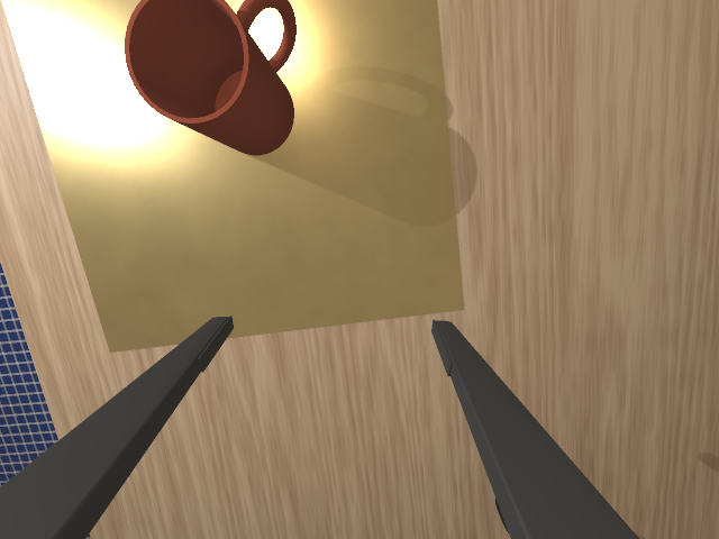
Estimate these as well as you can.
**Question:** i need the depth for the spot at pixel (707, 321)
**Answer:** The camera is 11.8 inches from the spot at pixel (707, 321).

**Question:** What's the depth to the spot at pixel (378, 140)?
**Answer:** About 11.2 inches from the camera.

**Question:** If you measured from the camera, would the mug seen at (207, 70) or the spot at pixel (371, 434) be closer?
**Answer:** The mug seen at (207, 70) is the nearer one.

**Question:** Distance between the mug seen at (207, 70) and the spot at pixel (545, 276) please
**Answer:** About 14.2 inches, straight-line.

